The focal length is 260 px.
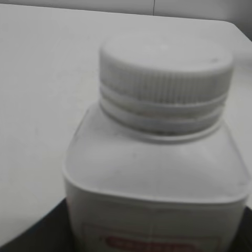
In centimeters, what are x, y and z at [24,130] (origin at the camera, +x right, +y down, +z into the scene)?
(-8.5, 0.4, 22.5)

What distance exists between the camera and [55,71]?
0.316 metres

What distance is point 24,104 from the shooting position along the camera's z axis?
0.845 ft

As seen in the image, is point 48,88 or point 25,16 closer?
point 48,88

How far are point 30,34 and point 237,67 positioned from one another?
31.6 cm

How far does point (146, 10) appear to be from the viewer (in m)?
0.581

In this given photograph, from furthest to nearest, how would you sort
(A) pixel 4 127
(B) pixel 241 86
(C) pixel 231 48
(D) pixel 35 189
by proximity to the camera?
(C) pixel 231 48, (B) pixel 241 86, (A) pixel 4 127, (D) pixel 35 189

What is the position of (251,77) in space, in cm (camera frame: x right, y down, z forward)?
(16.3, -6.3, 32.7)

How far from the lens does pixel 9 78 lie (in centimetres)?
29.6

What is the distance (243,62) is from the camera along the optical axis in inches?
14.37

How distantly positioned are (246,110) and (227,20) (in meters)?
0.393

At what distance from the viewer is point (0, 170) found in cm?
18.8

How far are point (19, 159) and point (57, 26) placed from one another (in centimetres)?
32.1

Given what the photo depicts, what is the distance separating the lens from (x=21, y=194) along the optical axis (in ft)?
0.563

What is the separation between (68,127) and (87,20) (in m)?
0.327

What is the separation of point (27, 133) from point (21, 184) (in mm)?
55

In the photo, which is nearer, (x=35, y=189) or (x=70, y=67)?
(x=35, y=189)

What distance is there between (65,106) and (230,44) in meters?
0.311

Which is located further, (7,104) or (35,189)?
(7,104)

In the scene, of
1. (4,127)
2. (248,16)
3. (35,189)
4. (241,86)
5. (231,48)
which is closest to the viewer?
(35,189)

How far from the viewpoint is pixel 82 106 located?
258 mm

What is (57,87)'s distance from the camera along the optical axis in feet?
0.936

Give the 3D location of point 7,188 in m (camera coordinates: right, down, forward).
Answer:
(-0.076, 0.040, 0.175)
